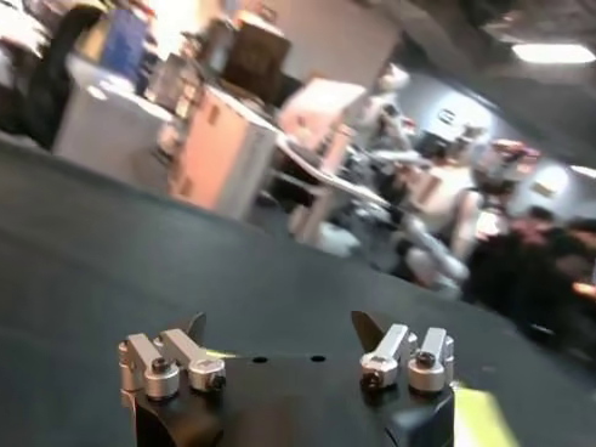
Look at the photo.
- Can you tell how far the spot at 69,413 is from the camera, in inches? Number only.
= 8.6
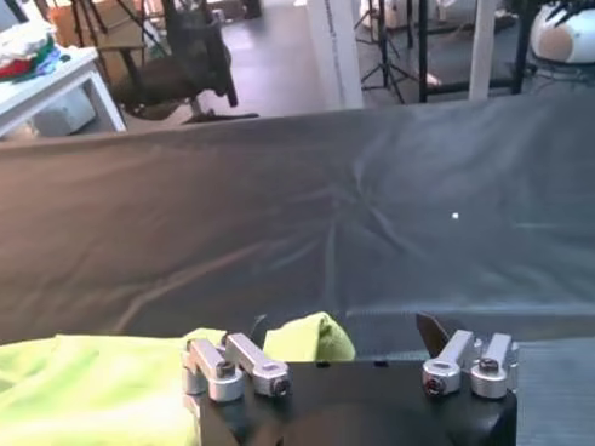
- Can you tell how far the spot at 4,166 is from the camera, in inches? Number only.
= 24.3
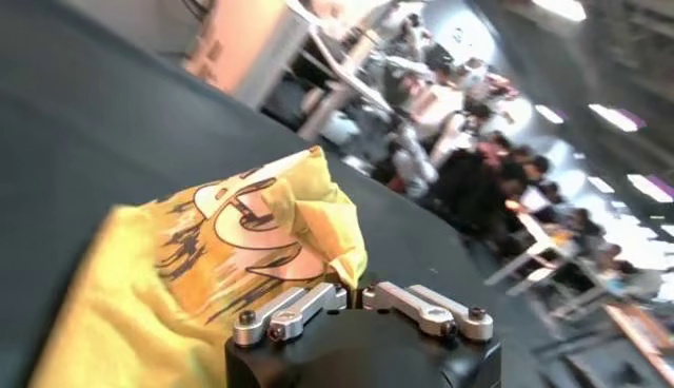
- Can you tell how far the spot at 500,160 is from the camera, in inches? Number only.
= 134.3
